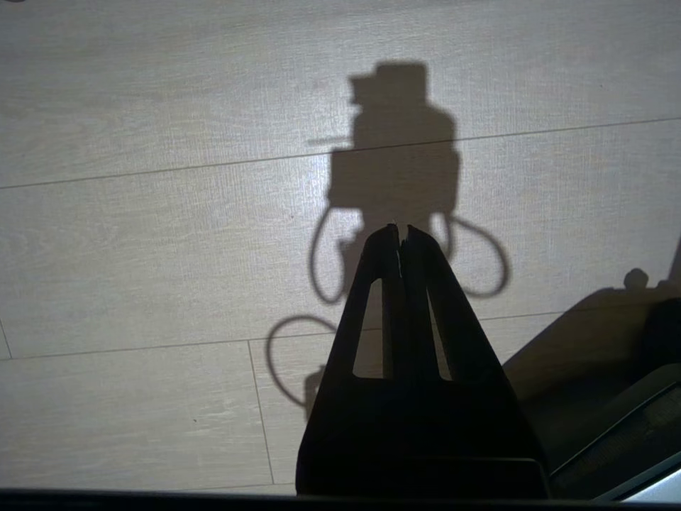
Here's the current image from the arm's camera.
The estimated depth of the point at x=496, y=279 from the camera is 0.494 meters.
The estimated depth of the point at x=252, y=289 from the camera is 0.513 meters.
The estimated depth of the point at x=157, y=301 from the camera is 0.525 meters.
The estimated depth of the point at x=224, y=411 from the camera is 0.554 meters.
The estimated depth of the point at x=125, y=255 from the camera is 0.514 meters.
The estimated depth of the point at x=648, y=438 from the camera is 0.295 meters.
